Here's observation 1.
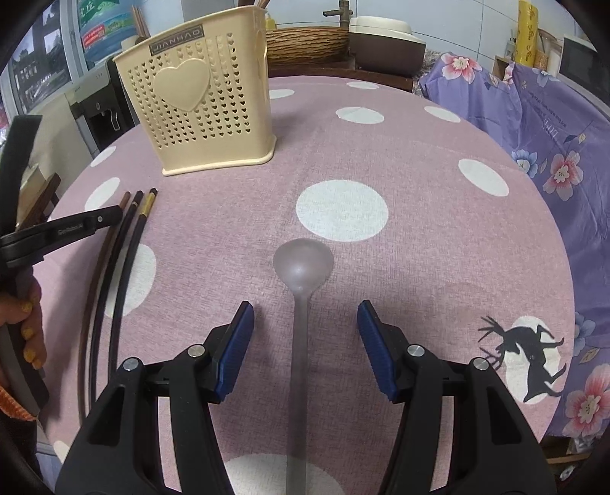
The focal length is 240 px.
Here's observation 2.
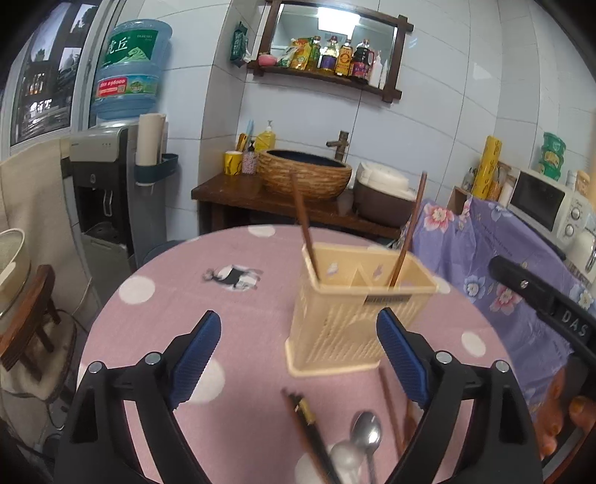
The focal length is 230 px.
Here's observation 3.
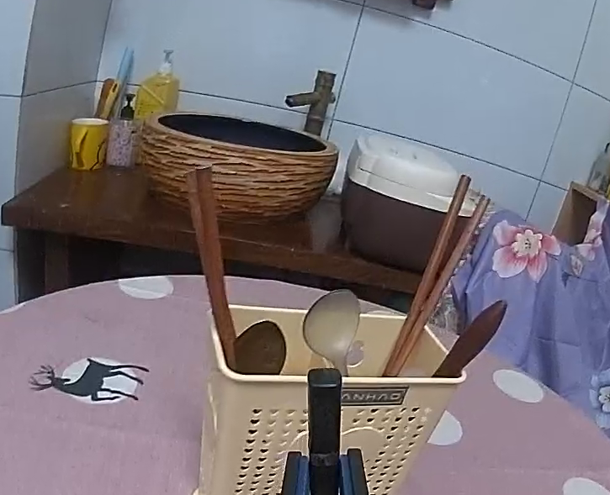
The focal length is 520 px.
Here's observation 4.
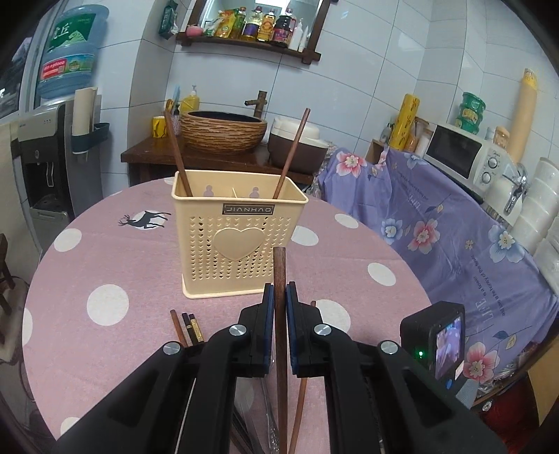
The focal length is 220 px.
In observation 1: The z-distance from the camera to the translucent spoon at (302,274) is 0.145 m.
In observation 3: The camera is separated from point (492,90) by 1.241 m.
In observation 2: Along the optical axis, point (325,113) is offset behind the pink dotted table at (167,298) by 0.678 m.
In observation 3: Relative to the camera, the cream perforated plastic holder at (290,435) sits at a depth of 0.263 m.
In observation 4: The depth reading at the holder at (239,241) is 0.232 m.
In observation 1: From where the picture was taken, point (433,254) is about 0.148 m away.
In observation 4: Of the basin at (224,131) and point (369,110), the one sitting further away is point (369,110).
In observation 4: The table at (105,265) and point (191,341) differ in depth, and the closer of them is point (191,341).
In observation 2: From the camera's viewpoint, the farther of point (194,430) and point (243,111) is point (243,111).
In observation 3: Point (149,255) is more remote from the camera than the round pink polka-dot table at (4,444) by 0.663 m.
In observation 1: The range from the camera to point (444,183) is 0.196 m.
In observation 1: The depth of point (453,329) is 0.115 m.
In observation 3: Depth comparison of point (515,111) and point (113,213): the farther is point (515,111).
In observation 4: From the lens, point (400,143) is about 1.011 m away.
